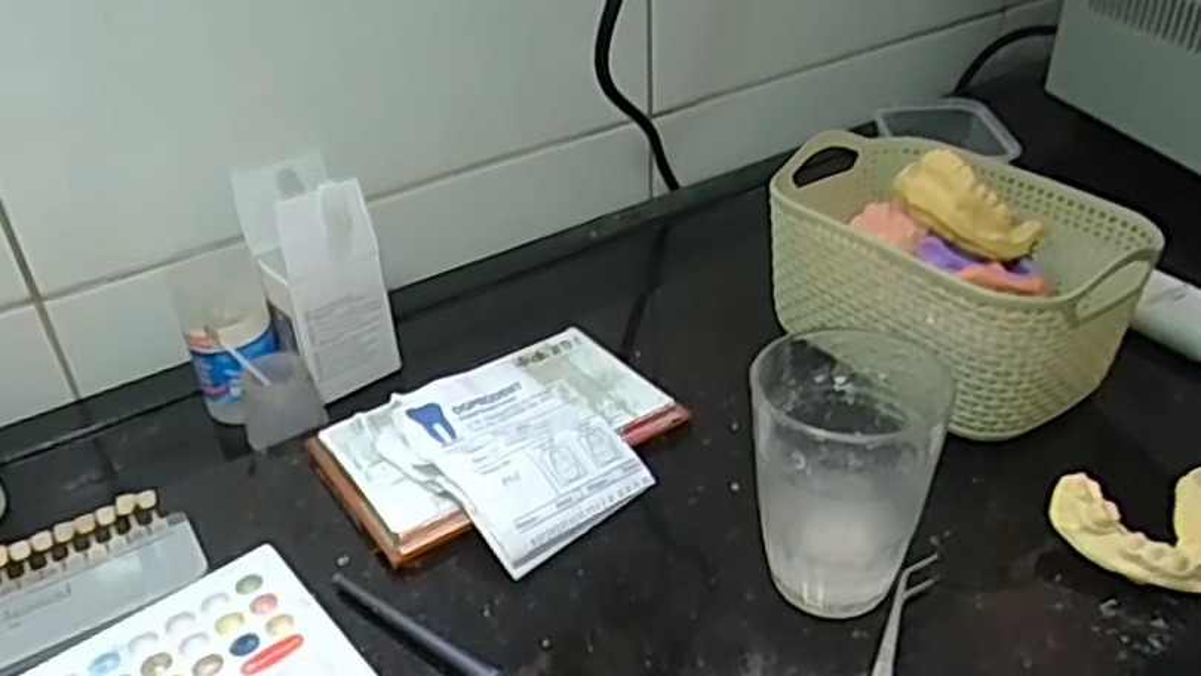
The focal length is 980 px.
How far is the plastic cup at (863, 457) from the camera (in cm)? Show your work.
Edges: (847, 329), (847, 619)
Real size ≈ 10.9 cm
Size in the image = 619 − 329 = 290 px
Distance = focal length × real size / size in the image = 980 × 10.9 / 290 = 36.8 cm
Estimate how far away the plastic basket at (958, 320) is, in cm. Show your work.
Edges: (769, 192), (1127, 330)
Real size ≈ 18.9 cm
Size in the image = √((1127 − 769)² + (330 − 192)²) = 384 px
Distance = focal length × real size / size in the image = 980 × 18.9 / 384 = 48.2 cm
